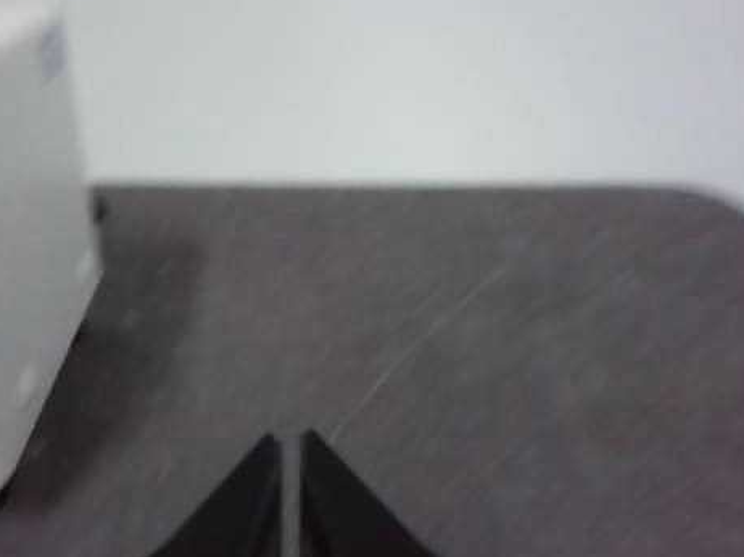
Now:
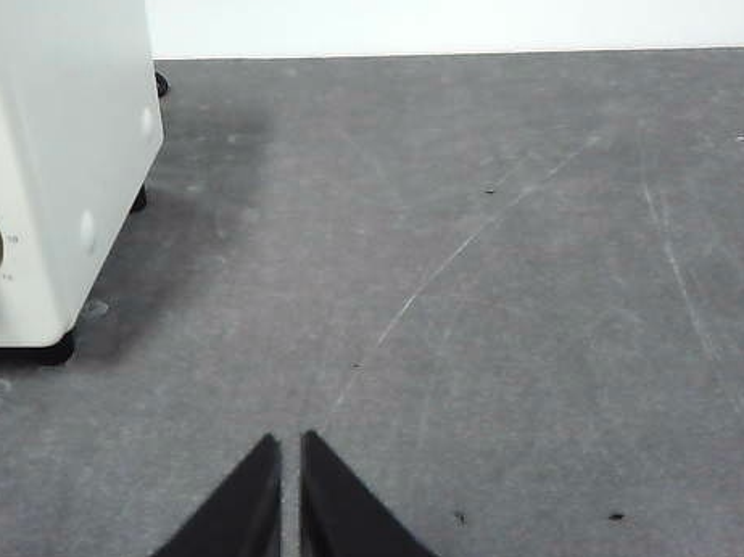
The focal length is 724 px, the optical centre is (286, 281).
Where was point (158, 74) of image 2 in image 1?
[97, 198]
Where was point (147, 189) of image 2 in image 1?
[84, 325]
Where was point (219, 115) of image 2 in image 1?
[156, 242]
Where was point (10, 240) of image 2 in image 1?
out of view
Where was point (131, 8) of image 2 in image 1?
[74, 169]
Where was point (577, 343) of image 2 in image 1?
[478, 482]
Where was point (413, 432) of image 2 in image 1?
out of view
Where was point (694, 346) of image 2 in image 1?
[579, 484]
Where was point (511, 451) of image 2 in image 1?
out of view
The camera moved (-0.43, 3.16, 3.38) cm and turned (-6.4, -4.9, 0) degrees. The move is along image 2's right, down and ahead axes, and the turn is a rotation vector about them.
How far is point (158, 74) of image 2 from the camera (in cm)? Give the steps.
In image 1: (97, 198)
Lens distortion: small
Without the rotation = (97, 198) rotated by (6.4, 4.9, 0) degrees = (159, 117)
Shift in y = 117 - 74 = 43 px
Pixels from centre = 117 - 281 = -164 px
Depth = (focal length * move down - pixels from centre * move ahead) / shift = (724 * 3.16 - (-164) * 3.38) / 43 = (2287.84 - (-554.32)) / 43 = 2842.16 / 43 = 66.1 cm
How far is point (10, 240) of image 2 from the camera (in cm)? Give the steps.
In image 1: out of view, so can't triangulate
Depth ~ 26.5 cm
